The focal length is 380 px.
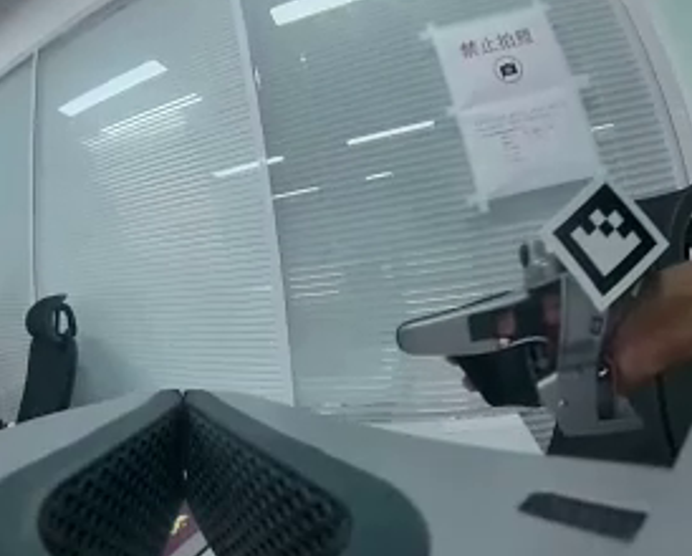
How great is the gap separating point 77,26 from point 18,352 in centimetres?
157.5

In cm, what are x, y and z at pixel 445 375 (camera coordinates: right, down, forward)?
(25.0, 23.8, 101.0)

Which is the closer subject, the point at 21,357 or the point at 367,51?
the point at 367,51

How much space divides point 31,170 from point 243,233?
1125 mm

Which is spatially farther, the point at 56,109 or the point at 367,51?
the point at 56,109

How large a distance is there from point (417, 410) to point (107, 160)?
129.4 centimetres

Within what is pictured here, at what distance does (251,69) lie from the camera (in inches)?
40.71

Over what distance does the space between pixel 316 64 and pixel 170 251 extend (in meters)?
0.74

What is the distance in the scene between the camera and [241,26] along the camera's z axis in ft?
3.37

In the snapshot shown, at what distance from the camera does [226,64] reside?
105.4cm

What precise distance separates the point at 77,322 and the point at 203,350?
1.914 feet

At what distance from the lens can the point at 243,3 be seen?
102.7 cm

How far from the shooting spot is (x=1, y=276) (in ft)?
4.26

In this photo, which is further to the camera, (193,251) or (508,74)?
(193,251)

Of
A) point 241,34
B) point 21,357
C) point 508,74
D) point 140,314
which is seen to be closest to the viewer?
point 508,74

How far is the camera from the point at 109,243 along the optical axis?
1.17 m

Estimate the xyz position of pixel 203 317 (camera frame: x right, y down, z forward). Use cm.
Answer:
(-41.8, 13.0, 111.1)

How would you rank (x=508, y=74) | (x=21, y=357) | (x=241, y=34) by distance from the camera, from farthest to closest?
(x=21, y=357), (x=241, y=34), (x=508, y=74)

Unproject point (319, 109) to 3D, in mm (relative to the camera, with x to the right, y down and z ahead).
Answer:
(-52, -462, 1017)

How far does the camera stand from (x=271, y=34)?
40.20 inches

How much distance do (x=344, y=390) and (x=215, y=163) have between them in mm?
751

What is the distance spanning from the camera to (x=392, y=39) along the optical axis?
97.0 cm

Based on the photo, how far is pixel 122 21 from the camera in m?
1.12
